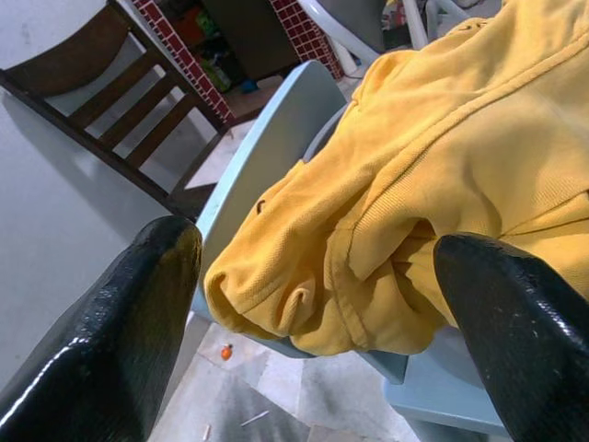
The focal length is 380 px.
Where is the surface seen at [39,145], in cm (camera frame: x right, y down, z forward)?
(-64.3, -18.8, 92.7)

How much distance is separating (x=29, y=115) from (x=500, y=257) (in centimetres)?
112.4

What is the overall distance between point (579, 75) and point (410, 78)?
9.8 centimetres

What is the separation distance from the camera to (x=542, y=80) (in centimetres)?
22.5

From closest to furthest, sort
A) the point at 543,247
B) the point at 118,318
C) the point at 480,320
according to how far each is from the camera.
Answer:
the point at 118,318, the point at 480,320, the point at 543,247

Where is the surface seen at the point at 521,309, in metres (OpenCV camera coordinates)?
(0.042, 0.016, 0.068)

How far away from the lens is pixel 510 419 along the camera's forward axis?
7.3cm

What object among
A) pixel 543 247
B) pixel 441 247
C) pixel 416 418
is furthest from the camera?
pixel 416 418

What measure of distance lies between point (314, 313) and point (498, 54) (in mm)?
212

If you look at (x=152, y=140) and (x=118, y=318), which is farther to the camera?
(x=152, y=140)

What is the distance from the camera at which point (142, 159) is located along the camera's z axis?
40.79 inches

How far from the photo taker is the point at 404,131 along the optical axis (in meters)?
0.229

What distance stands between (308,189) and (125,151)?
3.269 ft

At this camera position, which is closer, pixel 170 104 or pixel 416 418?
pixel 416 418

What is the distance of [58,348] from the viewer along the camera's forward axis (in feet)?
0.182

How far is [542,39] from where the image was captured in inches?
9.57

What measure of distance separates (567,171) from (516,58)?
0.284ft

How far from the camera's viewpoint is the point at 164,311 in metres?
0.075

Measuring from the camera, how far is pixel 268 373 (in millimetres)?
1020

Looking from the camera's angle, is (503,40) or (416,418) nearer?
(503,40)

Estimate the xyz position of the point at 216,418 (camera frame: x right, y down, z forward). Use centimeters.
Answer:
(-21.3, 53.7, 100.2)

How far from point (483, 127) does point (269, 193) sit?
0.143 meters

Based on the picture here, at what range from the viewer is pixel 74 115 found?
3.105 ft
